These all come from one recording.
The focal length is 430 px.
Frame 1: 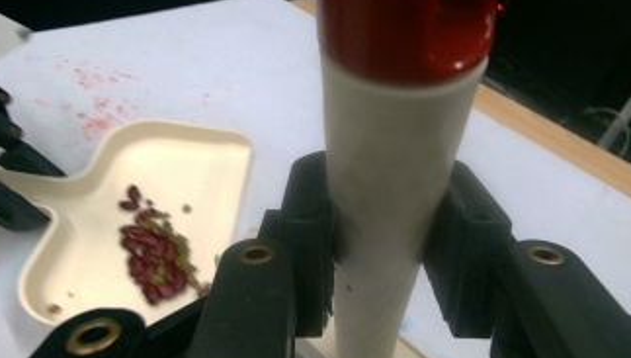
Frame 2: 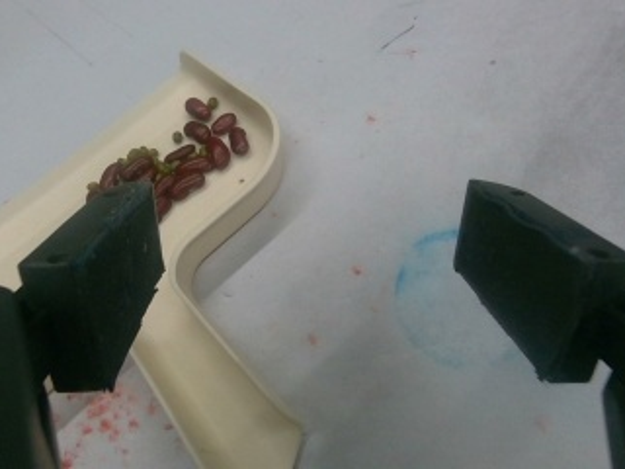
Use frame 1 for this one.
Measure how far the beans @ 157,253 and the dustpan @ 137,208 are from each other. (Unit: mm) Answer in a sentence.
The distance is about 44mm.
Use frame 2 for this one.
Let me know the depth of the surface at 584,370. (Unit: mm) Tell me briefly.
79mm.
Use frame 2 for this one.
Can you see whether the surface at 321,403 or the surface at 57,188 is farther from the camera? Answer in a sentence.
I'd go with the surface at 57,188.
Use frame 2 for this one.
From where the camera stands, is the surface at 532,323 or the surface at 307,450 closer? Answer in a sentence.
The surface at 532,323 is closer to the camera.
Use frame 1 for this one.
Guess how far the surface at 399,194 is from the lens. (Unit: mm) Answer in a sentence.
It's about 76mm away.
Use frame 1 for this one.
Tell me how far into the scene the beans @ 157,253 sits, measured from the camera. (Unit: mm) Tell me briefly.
Maybe 275mm.
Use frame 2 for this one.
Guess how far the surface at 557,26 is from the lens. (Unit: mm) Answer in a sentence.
It's about 195mm away.
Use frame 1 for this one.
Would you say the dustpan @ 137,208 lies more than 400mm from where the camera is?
no
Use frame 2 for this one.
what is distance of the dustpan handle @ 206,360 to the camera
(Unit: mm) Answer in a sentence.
It's roughly 147mm from the lens.
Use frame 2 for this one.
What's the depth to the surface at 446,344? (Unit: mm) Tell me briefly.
Estimated at 138mm.
